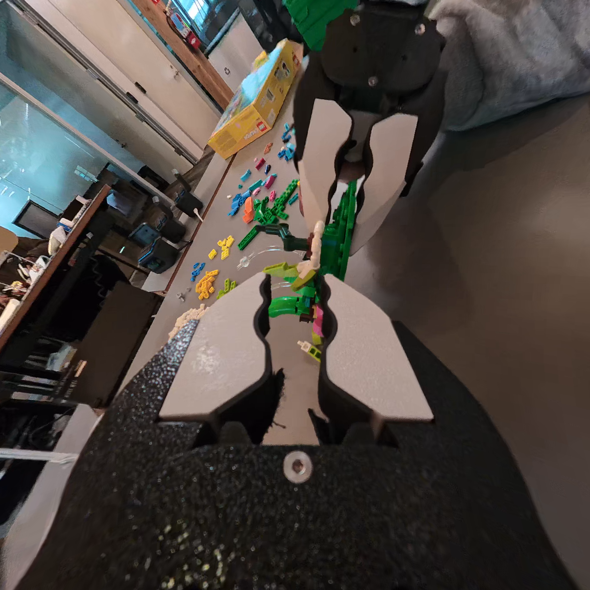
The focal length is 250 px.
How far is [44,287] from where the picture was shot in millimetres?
1325

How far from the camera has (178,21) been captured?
104.15 inches

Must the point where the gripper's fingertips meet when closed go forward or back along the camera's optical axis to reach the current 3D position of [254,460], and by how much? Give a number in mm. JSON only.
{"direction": "back", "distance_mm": 93}

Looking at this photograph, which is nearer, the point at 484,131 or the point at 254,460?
the point at 254,460

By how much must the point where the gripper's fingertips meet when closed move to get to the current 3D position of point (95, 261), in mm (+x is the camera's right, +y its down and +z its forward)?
(-1174, -188, 1312)

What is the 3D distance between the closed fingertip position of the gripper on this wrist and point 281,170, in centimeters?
36.6

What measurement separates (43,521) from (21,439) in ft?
4.935

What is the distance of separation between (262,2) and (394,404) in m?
2.143

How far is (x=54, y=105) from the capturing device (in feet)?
11.394

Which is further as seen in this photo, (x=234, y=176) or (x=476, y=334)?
(x=234, y=176)

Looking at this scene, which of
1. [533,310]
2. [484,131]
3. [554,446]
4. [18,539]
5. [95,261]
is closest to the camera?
[554,446]

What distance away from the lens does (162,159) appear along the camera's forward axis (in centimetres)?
428.3

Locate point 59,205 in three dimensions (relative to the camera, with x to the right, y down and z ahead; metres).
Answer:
(-2.900, -1.108, 3.051)

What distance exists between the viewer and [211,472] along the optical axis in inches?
1.90

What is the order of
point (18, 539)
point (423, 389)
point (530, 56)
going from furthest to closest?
point (18, 539) → point (530, 56) → point (423, 389)

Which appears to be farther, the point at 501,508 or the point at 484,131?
the point at 484,131

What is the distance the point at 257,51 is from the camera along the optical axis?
11.765ft

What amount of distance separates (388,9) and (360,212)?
125 millimetres

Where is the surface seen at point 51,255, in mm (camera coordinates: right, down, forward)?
(-1445, -232, 1468)

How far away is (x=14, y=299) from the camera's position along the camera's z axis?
54.05 inches

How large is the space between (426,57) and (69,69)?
517.3 cm

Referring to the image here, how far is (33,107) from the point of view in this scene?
289.1 cm

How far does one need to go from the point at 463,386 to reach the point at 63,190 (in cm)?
441.2

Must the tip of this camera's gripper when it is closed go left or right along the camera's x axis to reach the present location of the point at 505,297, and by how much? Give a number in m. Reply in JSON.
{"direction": "right", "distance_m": 0.132}

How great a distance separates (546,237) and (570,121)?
0.329 feet

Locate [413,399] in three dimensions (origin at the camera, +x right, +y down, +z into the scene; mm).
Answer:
(32, 28, 66)

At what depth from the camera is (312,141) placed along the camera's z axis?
15.8 cm
